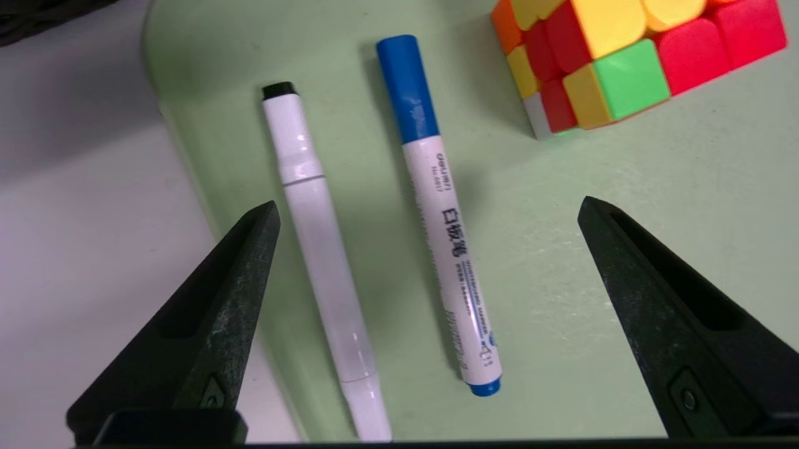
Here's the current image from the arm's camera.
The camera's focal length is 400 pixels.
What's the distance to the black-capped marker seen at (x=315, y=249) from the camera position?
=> ~15.4 centimeters.
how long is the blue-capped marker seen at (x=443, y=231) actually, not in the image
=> ~14.6 centimeters.
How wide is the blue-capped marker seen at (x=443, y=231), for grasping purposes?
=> ~1.5 centimeters.
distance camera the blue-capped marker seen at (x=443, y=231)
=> ~15.4 centimeters.
